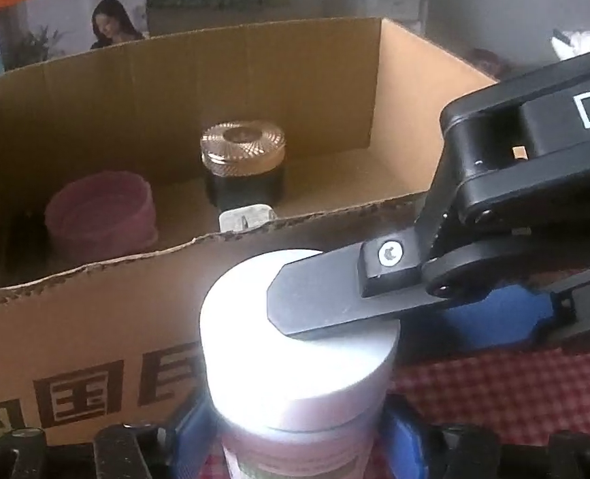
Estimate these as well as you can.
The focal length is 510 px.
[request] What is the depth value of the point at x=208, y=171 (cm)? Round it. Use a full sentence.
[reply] The distance between the lens and the point at x=208, y=171 is 32 centimetres.
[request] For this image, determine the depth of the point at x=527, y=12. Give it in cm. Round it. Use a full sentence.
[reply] The estimated depth of the point at x=527, y=12 from the camera is 181 centimetres.
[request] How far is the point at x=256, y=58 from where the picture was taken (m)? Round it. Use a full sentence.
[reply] In camera coordinates, the point at x=256, y=58 has a depth of 0.33 metres.
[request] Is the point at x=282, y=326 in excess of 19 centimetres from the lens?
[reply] No
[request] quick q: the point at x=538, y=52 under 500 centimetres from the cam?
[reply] Yes
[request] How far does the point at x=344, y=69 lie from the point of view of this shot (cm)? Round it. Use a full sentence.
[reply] The point at x=344, y=69 lies at roughly 36 centimetres from the camera.
